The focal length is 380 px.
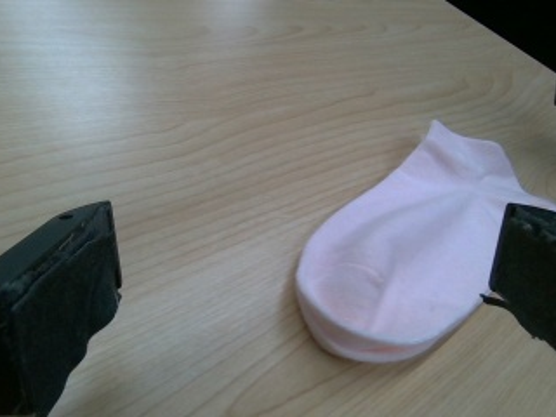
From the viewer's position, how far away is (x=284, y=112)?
23.1cm

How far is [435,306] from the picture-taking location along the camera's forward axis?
160mm

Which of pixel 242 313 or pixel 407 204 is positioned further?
pixel 407 204

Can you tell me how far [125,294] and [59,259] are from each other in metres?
0.07

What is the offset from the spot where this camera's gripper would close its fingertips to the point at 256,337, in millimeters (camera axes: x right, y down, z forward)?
(-14, 38, 20)

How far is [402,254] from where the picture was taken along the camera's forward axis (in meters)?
0.17

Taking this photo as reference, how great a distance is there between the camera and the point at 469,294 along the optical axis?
0.17m

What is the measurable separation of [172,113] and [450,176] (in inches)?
6.45

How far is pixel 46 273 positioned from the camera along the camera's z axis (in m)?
0.06

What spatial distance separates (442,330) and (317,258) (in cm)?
5.7

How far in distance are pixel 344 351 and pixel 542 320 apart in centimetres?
7.2

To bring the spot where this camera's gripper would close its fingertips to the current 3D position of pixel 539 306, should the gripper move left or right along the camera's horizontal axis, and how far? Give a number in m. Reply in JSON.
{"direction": "right", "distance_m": 0.048}

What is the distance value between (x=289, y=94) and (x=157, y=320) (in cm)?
17.1

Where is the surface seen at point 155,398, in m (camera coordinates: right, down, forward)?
(-0.037, 0.057, 0.111)

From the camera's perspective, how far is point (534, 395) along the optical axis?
155mm

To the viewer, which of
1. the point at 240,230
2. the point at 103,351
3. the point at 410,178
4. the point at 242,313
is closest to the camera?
the point at 103,351

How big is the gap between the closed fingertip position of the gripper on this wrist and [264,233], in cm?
5.3

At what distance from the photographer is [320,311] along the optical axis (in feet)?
0.46

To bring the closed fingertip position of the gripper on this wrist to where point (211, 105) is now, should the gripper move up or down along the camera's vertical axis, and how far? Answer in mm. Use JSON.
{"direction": "up", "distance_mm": 66}

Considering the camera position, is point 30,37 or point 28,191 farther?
point 30,37

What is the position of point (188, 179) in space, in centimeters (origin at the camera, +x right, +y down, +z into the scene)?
(-4.1, -1.3, 17.1)

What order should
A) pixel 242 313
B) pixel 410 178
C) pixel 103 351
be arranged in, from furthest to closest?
1. pixel 410 178
2. pixel 242 313
3. pixel 103 351

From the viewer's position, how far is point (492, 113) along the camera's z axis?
1.076 ft

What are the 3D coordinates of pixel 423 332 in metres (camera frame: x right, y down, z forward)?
(0.056, 0.048, 0.148)

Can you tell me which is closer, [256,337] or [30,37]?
[256,337]

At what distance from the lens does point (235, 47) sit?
264 mm

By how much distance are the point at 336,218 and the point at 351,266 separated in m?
0.03
